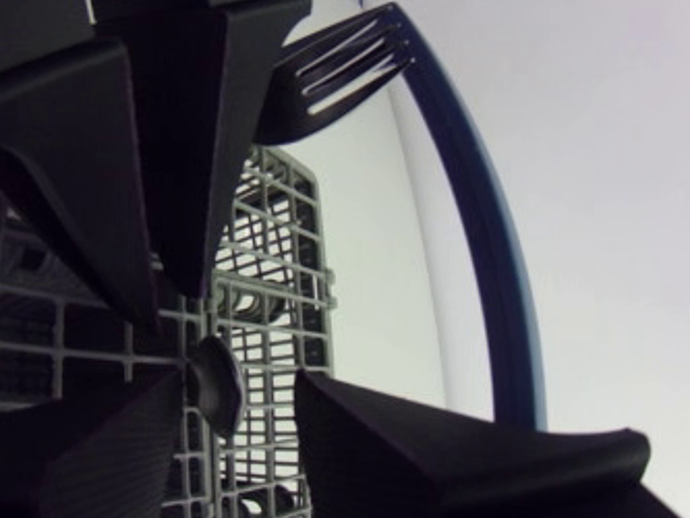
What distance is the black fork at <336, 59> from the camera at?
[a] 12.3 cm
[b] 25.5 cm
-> a
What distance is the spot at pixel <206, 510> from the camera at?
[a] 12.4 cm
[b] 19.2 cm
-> a
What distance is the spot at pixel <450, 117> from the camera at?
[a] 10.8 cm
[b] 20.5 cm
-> a
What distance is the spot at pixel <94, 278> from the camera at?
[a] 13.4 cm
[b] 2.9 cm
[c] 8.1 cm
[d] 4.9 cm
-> c
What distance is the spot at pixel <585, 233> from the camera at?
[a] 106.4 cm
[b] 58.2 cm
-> b
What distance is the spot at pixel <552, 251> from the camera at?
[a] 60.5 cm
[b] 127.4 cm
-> a
